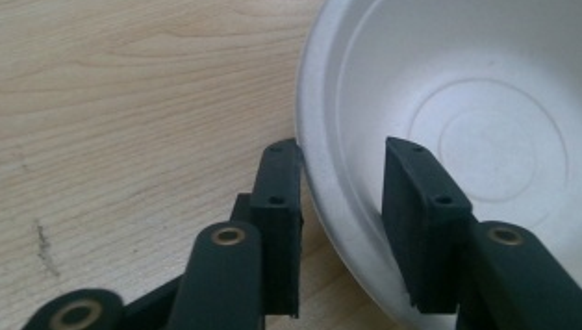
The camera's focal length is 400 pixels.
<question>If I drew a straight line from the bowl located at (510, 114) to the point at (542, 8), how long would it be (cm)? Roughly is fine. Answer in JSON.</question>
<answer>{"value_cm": 4}</answer>
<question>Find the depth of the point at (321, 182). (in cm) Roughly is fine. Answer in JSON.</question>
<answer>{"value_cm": 9}</answer>
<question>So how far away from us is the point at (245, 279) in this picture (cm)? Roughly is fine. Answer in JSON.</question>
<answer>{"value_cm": 6}</answer>
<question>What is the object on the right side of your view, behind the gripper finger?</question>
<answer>It is a whitish-grey bowl.</answer>
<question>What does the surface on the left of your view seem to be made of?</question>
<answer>It seems to be made of wood or a wood-look laminate.</answer>
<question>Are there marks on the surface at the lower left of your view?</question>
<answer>Yes, there is a dark scuff mark on the surface there.</answer>
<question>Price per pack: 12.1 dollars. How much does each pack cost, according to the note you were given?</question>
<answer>Each pack costs 12.1 dollars.</answer>
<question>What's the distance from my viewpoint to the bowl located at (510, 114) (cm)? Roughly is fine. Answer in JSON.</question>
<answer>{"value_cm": 15}</answer>
